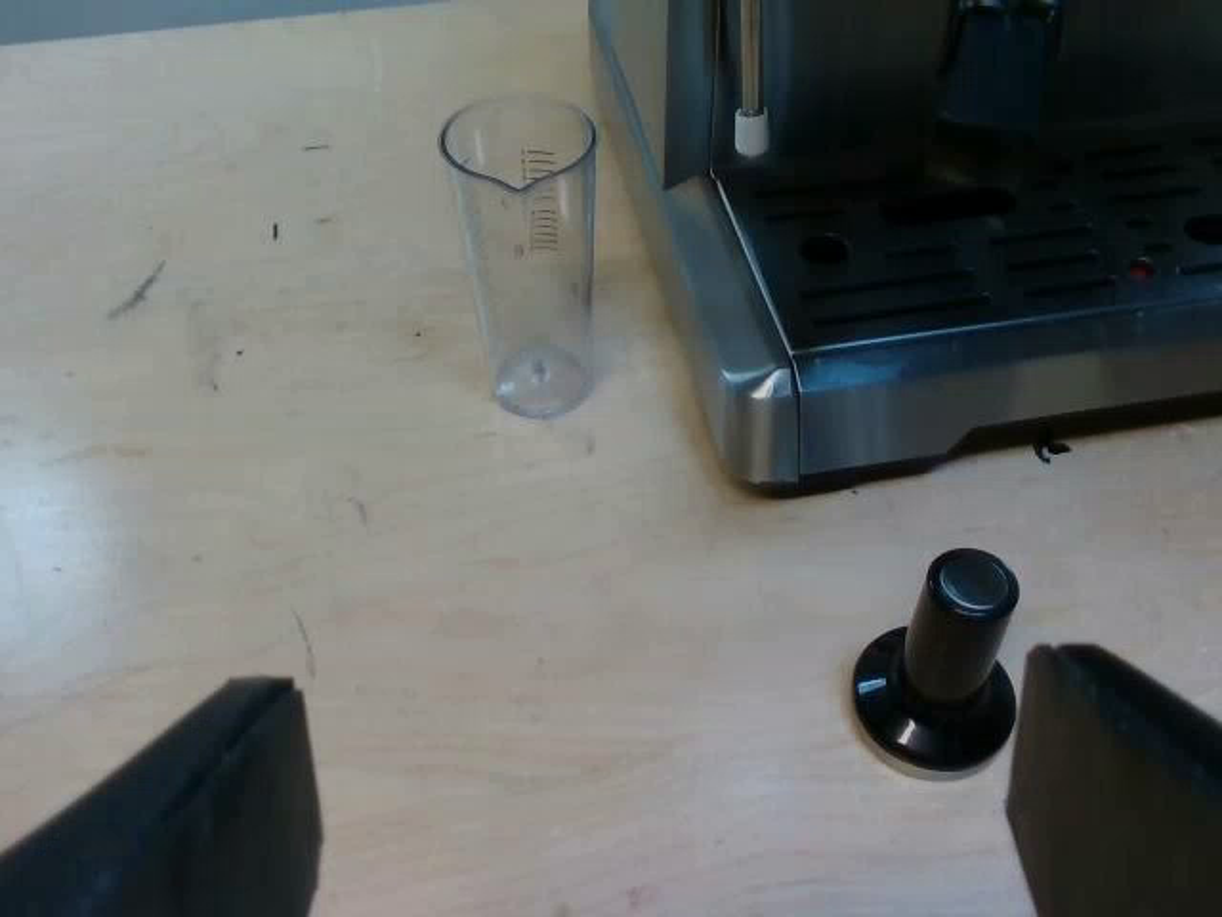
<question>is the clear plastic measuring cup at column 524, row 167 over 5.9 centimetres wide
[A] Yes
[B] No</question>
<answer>[B] No</answer>
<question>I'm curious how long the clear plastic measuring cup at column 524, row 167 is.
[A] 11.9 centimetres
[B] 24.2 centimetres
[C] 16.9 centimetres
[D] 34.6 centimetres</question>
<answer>[A] 11.9 centimetres</answer>
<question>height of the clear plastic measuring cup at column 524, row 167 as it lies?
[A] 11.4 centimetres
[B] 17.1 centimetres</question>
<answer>[A] 11.4 centimetres</answer>
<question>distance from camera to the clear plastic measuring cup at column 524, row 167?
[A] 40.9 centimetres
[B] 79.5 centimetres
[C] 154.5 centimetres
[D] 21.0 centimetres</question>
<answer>[A] 40.9 centimetres</answer>
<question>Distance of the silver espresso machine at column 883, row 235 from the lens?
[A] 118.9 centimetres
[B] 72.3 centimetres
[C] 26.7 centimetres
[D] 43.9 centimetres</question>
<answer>[D] 43.9 centimetres</answer>
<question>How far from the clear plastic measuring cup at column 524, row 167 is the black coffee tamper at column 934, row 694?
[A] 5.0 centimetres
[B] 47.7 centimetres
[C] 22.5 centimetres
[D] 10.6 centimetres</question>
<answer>[C] 22.5 centimetres</answer>
